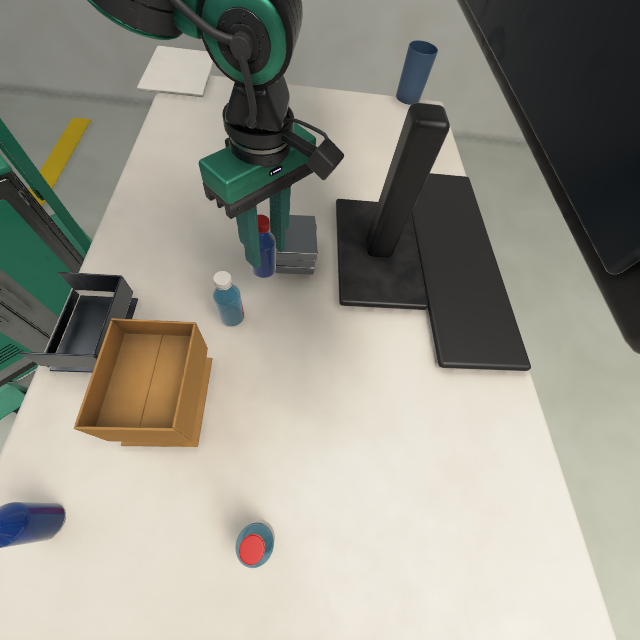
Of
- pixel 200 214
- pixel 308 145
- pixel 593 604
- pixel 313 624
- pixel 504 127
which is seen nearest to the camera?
pixel 308 145

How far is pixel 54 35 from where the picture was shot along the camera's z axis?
172.3 centimetres

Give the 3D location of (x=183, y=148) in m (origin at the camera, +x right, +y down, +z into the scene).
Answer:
(-0.305, -0.384, 0.740)

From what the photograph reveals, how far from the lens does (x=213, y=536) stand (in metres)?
0.404

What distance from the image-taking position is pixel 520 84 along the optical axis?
0.798ft

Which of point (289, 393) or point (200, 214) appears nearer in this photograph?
point (289, 393)

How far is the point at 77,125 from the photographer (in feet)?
6.054

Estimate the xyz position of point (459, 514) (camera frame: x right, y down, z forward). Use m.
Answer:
(0.187, 0.261, 0.444)

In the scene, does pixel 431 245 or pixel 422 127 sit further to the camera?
pixel 431 245

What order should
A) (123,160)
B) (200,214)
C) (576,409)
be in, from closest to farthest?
1. (200,214)
2. (576,409)
3. (123,160)

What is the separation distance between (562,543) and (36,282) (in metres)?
1.144

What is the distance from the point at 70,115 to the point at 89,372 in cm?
216.9

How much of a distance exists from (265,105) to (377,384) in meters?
0.395

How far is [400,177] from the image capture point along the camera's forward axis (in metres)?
0.473

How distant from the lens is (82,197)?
5.265 feet

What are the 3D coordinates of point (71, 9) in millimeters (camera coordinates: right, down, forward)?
(-1225, -1531, 1632)

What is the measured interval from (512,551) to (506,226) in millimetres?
1791

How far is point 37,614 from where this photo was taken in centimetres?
35.5

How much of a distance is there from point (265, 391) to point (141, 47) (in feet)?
7.206

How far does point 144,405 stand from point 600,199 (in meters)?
0.447

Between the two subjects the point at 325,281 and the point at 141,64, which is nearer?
the point at 325,281

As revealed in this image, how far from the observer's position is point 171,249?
604mm

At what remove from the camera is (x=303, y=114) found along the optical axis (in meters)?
0.852
